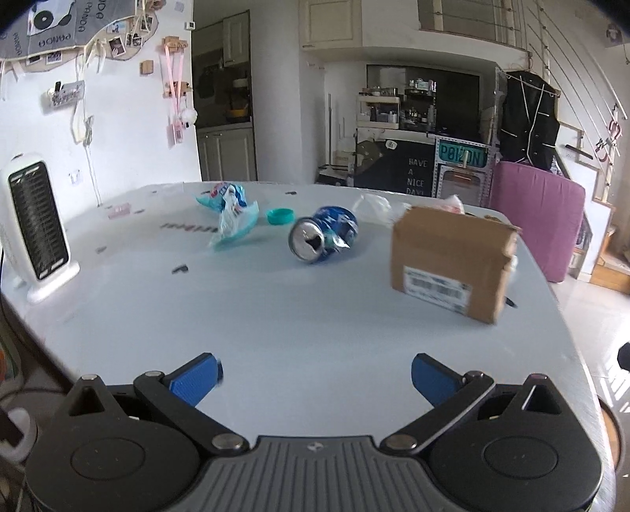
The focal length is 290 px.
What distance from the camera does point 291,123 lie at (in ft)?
6.54

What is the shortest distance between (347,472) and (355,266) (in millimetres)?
334

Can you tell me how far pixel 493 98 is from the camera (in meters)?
1.42

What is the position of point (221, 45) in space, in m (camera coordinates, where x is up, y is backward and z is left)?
(2.116, -1.812, 0.809)

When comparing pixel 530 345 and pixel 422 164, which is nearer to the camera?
pixel 530 345

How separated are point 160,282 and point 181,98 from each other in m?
1.09

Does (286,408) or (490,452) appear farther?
(286,408)

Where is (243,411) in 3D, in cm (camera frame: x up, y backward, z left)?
(-9.1, -19.7, 5.2)

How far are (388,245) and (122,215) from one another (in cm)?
66.6

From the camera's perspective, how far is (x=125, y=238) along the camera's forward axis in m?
0.50

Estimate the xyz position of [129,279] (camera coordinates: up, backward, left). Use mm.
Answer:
(12, -365, 268)

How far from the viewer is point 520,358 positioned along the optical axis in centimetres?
22.2

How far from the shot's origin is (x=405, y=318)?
284 millimetres

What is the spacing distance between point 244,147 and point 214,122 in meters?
0.62

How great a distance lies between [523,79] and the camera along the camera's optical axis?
1.16 metres

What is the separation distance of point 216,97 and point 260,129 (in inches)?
40.10

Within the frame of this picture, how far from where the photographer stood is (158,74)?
834mm

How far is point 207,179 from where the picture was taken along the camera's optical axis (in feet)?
8.39

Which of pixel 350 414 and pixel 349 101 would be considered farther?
pixel 349 101

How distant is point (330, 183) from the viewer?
243.0 cm

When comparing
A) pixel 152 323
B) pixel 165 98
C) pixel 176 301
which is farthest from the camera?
pixel 165 98

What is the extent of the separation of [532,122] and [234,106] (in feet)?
7.81

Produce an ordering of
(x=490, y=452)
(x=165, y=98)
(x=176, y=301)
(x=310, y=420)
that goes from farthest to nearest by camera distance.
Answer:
(x=165, y=98), (x=176, y=301), (x=310, y=420), (x=490, y=452)
